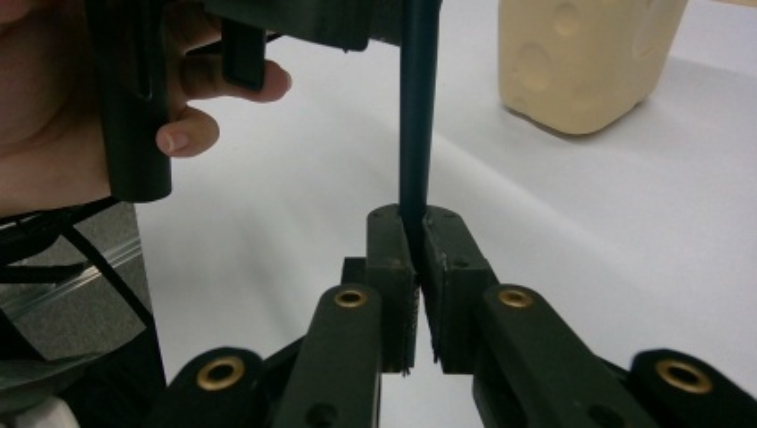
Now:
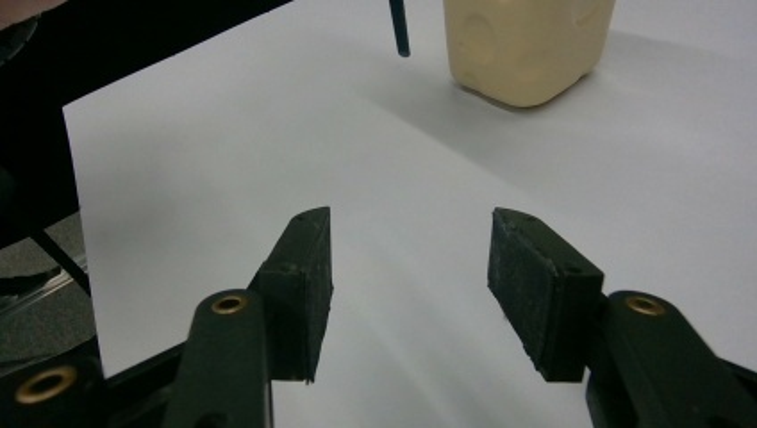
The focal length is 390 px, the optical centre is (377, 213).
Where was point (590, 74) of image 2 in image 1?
[643, 102]
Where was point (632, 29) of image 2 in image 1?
[687, 55]
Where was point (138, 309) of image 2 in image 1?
[196, 318]
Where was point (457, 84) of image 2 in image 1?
[506, 107]
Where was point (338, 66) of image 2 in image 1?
[383, 83]
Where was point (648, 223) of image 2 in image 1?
[708, 262]
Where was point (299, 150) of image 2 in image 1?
[347, 168]
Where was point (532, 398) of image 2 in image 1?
out of view
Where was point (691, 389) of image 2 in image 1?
on the gripper
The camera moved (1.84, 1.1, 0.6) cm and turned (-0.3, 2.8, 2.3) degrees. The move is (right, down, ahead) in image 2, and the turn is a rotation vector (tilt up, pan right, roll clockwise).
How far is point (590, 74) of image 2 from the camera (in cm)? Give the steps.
Same point in image 1: (643, 102)
Lens distortion: small
Without the rotation = (643, 102) rotated by (0.3, -2.8, -2.3) degrees = (612, 93)
Disparity in x = 612 − 590 = 22 px
Pixels from centre = 612 − 377 = 235 px
Depth = (focal length × move right − pixels from centre × move ahead) ÷ disparity = (390 × 1.84 − 235 × 0.6) ÷ 22 = (717.6 − 141) ÷ 22 = 576.6 ÷ 22 = 26.2 cm
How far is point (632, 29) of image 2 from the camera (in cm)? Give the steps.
Same point in image 1: (687, 55)
Lens distortion: small
Without the rotation = (687, 55) rotated by (0.3, -2.8, -2.3) degrees = (651, 47)
Disparity in x = 651 − 632 = 19 px
Pixels from centre = 651 − 377 = 274 px
Depth = (focal length × move right − pixels from centre × move ahead) ÷ disparity = (390 × 1.84 − 274 × 0.6) ÷ 19 = (717.6 − 164.4) ÷ 19 = 553.2 ÷ 19 = 29.1 cm
